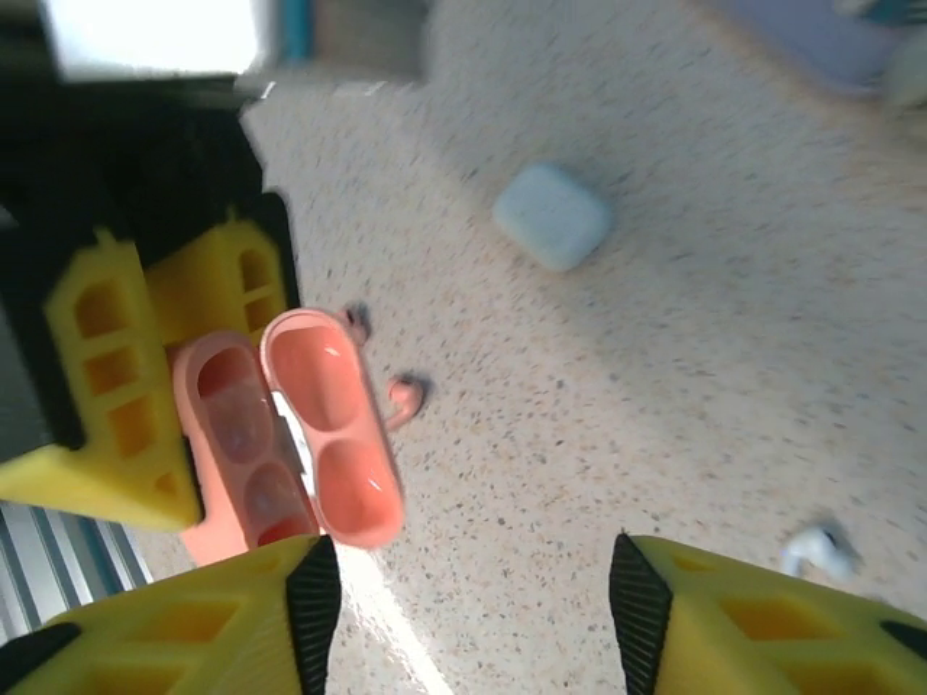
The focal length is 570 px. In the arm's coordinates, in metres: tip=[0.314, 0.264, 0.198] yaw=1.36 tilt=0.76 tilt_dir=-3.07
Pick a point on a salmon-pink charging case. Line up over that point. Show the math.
Salmon-pink charging case: pixel (281, 423)
Spot straight below the gripper: (575, 526)
Gap right in the image ≈ -0.049 m
Gap up in the image ≈ 0.028 m
Image right, in the arm's axes = (cos(yaw), sin(yaw)) = (cos(1.36), sin(1.36)) = (0.209, 0.978)
Image up, in the arm's axes = (-sin(yaw), cos(yaw)) = (-0.978, 0.209)
Move = gap right · image right + gap up · image up = -0.049 · (0.209, 0.978) + 0.028 · (-0.978, 0.209) = (-0.038, -0.042) m
Target = tip + move = (0.314, 0.264) + (-0.038, -0.042) = (0.276, 0.222) m
Distance to move = √((-0.038)² + (-0.042)²) = 0.057 m
Lined up already (within 0.02 m)? 0.057 ≥ 0.02, so no
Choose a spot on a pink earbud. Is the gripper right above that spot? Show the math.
Pink earbud: pixel (407, 391)
Spot straight below the gripper: (575, 526)
Gap right in the image ≈ -0.081 m
Gap up in the image ≈ 0.069 m
Image right, in the arm's axes = (cos(yaw), sin(yaw)) = (cos(1.36), sin(1.36)) = (0.209, 0.978)
Image up, in the arm's axes = (-sin(yaw), cos(yaw)) = (-0.978, 0.209)
Move = gap right · image right + gap up · image up = -0.081 · (0.209, 0.978) + 0.069 · (-0.978, 0.209) = (-0.084, -0.065) m
Target = tip + move = (0.314, 0.264) + (-0.084, -0.065) = (0.230, 0.199) m
Distance to move = √((-0.084)² + (-0.065)²) = 0.106 m
Lined up (within 0.02 m)? 0.106 ≥ 0.02, so no
